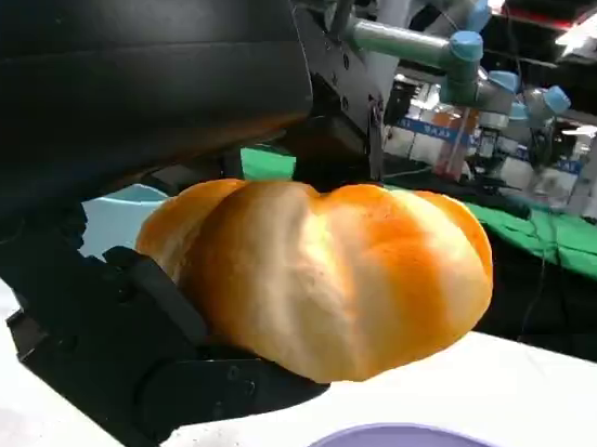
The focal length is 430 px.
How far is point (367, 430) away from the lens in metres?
0.229

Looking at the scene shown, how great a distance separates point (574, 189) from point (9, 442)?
661.4 centimetres

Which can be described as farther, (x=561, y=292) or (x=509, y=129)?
(x=509, y=129)

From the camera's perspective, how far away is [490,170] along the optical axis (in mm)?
1133

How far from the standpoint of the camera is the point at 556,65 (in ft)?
16.999

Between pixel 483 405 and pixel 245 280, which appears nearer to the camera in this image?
pixel 245 280

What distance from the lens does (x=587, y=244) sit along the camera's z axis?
0.769 m

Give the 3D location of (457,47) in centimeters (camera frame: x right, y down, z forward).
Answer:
(36.2, -40.3, 95.7)

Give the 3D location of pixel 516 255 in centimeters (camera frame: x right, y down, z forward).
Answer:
(36.1, 5.4, 68.7)

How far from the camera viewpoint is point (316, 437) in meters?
0.250

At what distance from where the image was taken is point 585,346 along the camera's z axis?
674 mm

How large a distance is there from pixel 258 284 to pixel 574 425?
1.175 feet

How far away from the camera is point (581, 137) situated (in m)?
5.478

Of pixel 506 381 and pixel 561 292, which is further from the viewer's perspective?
pixel 561 292

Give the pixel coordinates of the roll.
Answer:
[325,275]

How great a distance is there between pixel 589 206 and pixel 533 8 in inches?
99.66

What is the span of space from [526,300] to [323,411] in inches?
21.55

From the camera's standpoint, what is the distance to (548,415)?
332mm
